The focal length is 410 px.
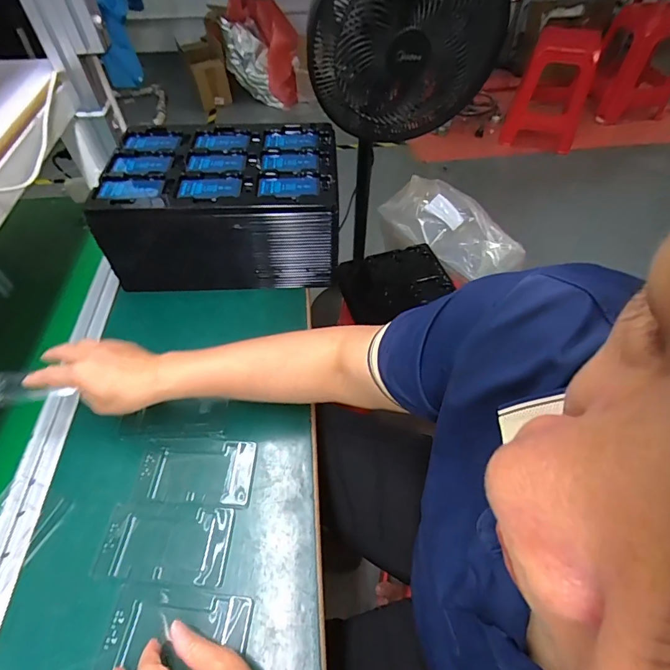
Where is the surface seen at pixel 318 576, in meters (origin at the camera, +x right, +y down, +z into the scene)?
(-0.016, 0.242, 0.412)

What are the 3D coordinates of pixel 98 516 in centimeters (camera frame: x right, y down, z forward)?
(-25.3, 19.4, 44.0)

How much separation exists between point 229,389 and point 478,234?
725 millimetres

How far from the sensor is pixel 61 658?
367 mm

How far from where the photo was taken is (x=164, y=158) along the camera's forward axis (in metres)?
0.613

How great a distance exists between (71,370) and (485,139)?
7.568ft

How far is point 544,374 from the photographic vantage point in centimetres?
23.4

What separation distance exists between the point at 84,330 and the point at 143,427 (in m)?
0.216

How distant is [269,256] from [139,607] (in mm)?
435

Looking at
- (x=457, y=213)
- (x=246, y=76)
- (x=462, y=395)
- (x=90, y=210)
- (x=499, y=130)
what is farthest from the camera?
(x=246, y=76)

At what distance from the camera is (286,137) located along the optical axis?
0.659 m

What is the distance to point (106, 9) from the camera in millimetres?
1925

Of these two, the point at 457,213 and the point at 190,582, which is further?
the point at 457,213

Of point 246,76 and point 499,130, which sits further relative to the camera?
point 246,76

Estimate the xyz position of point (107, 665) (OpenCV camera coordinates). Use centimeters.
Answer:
(-19.9, 29.0, 36.1)

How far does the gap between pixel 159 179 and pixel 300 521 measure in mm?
485

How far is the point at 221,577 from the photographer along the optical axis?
40.6cm

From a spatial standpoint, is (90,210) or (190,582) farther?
(90,210)

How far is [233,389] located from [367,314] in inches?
19.57

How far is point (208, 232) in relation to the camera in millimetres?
558

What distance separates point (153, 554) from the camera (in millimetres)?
416

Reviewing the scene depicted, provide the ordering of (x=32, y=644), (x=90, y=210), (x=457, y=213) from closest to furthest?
(x=32, y=644), (x=90, y=210), (x=457, y=213)

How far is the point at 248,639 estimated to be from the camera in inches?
14.80
